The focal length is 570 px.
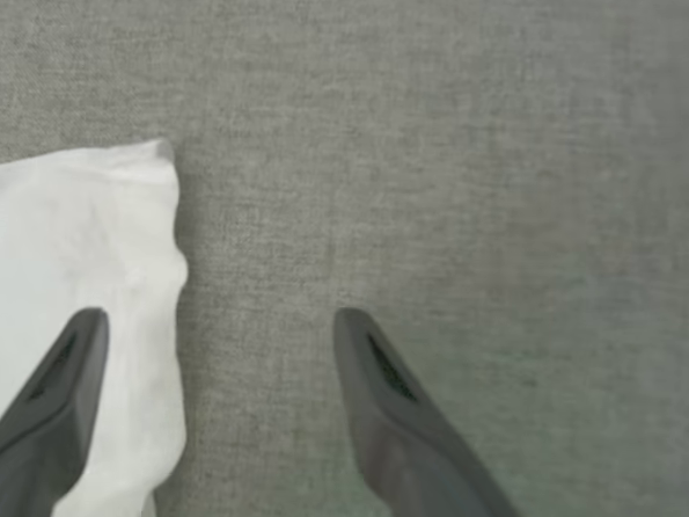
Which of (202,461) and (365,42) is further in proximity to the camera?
(365,42)

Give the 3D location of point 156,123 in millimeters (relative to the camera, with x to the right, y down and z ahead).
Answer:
(-49, -36, 143)

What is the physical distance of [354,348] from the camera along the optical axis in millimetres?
96

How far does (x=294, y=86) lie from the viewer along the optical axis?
147mm

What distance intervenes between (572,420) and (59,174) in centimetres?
13.2

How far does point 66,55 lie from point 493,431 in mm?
145

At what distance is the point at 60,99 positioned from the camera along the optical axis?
0.475 feet

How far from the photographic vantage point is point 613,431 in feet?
0.429

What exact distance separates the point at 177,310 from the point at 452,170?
73 millimetres

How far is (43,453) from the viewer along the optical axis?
0.226 ft

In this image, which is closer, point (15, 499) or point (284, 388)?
point (15, 499)

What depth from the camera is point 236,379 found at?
5.03 inches

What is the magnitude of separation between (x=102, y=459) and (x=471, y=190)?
105 millimetres

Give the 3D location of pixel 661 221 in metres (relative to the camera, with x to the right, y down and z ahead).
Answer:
(0.069, -0.008, 0.143)

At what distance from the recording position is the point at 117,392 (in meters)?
0.120

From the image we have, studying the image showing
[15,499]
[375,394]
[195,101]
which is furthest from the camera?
[195,101]

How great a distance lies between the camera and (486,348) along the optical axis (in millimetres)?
133

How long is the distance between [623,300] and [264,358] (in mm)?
79

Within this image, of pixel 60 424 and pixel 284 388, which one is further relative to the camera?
pixel 284 388

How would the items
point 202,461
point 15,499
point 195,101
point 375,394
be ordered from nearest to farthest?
1. point 15,499
2. point 375,394
3. point 202,461
4. point 195,101

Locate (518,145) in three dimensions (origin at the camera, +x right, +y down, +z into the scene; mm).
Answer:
(39, -26, 146)

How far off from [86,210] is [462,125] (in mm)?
93

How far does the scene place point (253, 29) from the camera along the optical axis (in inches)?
5.99
